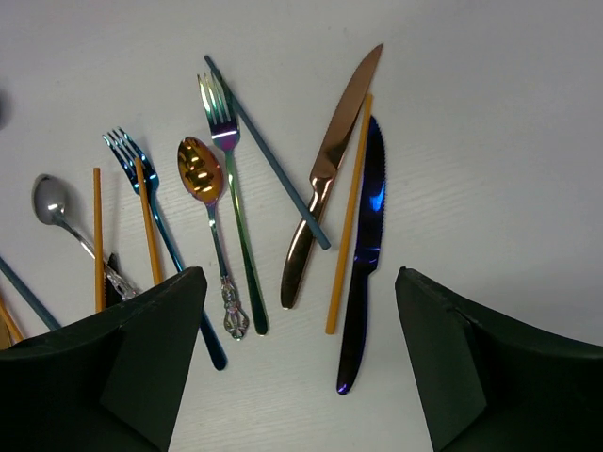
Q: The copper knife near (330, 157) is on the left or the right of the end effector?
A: My answer: right.
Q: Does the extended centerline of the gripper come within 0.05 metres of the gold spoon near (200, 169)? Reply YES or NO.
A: NO.
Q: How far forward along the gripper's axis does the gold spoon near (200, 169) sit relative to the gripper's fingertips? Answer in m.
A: Roughly 0.135 metres ahead of the tips.
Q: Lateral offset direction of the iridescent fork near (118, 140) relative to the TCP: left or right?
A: Left, I think.
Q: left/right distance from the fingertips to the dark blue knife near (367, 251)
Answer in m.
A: 0.052 metres to the right, roughly.
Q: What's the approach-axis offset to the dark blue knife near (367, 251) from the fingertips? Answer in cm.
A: About 8.8 centimetres.
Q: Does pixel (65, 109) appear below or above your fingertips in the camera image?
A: In the camera image, pixel (65, 109) is above the fingertips.
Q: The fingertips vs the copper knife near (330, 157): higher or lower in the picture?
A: The fingertips are lower in the picture.
